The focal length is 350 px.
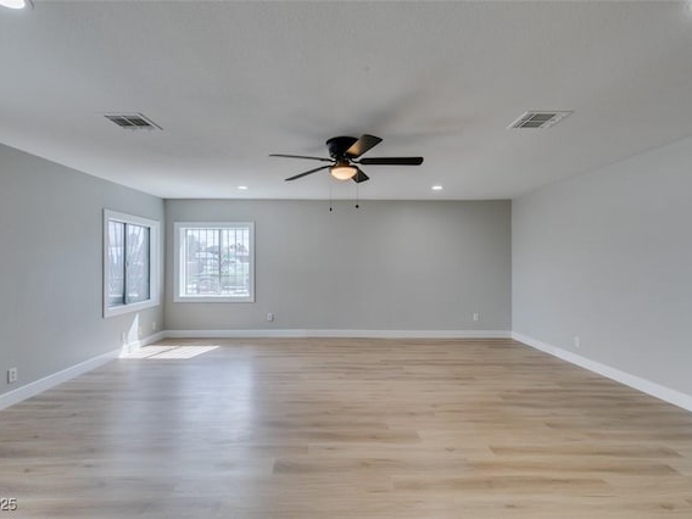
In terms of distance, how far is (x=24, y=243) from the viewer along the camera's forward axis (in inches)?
135

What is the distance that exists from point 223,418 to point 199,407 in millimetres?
382

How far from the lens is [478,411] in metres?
3.26

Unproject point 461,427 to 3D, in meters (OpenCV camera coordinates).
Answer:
(0.95, 1.39, 2.93)

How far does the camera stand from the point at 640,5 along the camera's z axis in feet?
5.17

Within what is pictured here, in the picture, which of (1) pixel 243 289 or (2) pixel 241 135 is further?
(1) pixel 243 289

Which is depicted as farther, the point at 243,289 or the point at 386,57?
the point at 243,289

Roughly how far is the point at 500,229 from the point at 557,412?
3.87 m

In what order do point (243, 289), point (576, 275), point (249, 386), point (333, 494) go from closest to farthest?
1. point (333, 494)
2. point (249, 386)
3. point (576, 275)
4. point (243, 289)

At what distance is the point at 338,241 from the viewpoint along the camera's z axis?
643 cm

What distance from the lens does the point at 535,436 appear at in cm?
278

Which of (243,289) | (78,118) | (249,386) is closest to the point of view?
(78,118)

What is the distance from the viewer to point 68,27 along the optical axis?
1625 mm

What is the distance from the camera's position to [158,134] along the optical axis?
3.01 meters

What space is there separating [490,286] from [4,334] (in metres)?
6.66

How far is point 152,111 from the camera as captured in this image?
99.7 inches

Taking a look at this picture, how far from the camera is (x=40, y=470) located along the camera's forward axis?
7.36 ft

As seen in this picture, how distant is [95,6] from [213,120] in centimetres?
119

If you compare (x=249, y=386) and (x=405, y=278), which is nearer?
(x=249, y=386)

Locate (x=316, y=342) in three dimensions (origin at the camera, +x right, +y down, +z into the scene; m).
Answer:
(-0.51, 1.41, 5.94)

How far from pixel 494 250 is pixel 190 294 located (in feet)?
18.4

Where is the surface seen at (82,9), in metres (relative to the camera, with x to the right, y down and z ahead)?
(-1.16, -1.10, 1.51)

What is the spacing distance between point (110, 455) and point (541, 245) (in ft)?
19.3
